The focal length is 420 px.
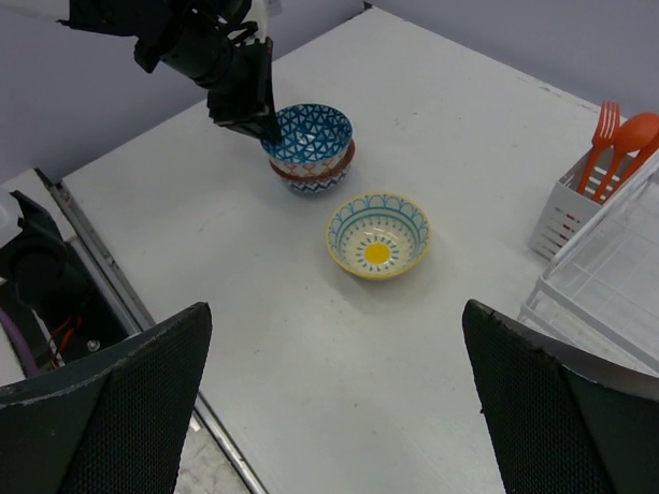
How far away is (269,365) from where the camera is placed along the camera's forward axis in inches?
18.29

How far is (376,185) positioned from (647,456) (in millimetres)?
554

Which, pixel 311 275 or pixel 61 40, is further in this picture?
pixel 61 40

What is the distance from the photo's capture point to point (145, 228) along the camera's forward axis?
0.605m

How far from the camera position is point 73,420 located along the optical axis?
0.242 ft

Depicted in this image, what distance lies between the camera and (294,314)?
497 mm

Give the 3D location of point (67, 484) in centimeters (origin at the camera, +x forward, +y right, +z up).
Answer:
(7.2, -4.5, -4.1)

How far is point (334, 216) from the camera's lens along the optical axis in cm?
50.9

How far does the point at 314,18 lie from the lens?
2.905 feet

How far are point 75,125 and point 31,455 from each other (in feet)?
2.534

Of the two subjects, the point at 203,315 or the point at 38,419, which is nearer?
the point at 38,419

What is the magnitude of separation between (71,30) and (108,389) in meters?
0.719

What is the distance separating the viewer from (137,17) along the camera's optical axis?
347 millimetres

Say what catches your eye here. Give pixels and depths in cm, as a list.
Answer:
- metal rail [129,303]: 53.2 cm
- cream bowl [377,235]: 53.7 cm
- stacked bowls [309,149]: 58.8 cm
- caddy [574,208]: 41.7 cm

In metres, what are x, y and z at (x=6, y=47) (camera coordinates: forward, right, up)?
(0.589, -0.442, 0.273)

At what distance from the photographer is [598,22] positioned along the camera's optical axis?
1.976ft

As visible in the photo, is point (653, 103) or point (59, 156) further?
point (59, 156)

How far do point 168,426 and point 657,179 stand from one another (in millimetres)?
594
